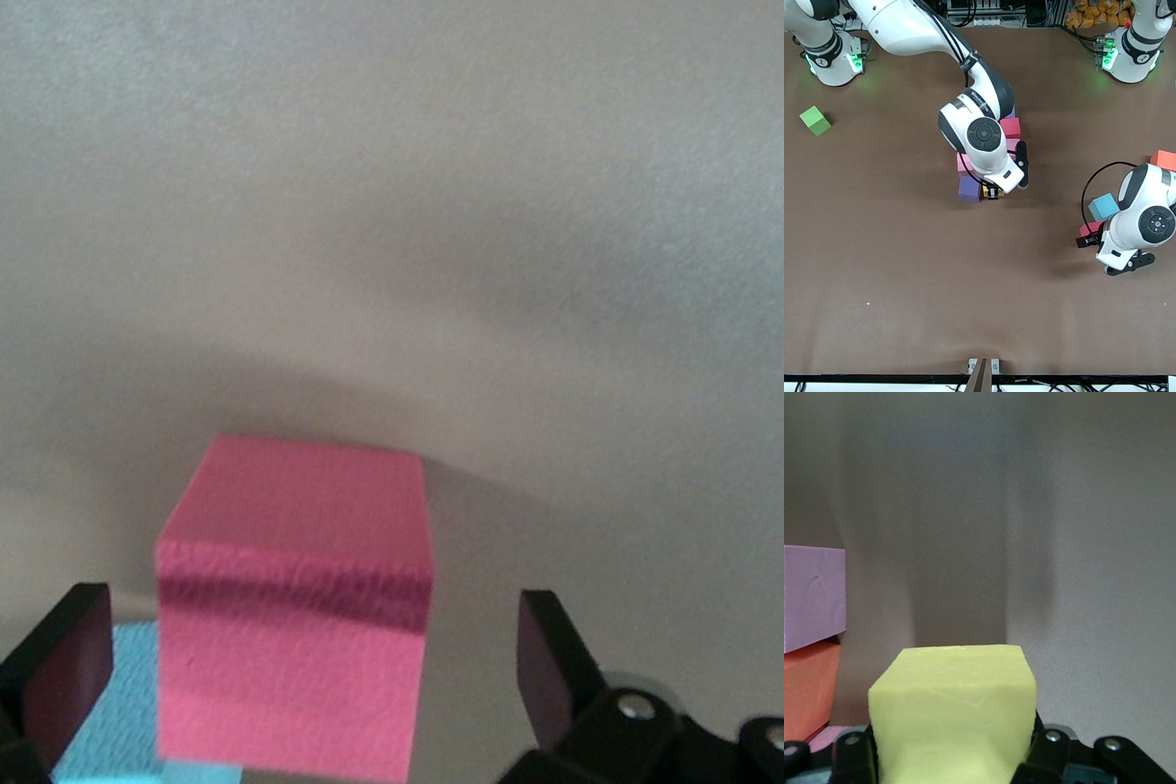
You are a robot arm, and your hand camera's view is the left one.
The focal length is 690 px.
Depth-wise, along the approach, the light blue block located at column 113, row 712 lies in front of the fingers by 1.9 cm.
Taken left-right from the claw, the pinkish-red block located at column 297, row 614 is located 0.3 cm left.
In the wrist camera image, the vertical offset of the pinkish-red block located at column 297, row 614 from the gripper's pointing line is 0.9 cm up.
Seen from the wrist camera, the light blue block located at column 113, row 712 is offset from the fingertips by 5.6 cm left.
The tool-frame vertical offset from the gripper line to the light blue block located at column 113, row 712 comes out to 3.4 cm down.
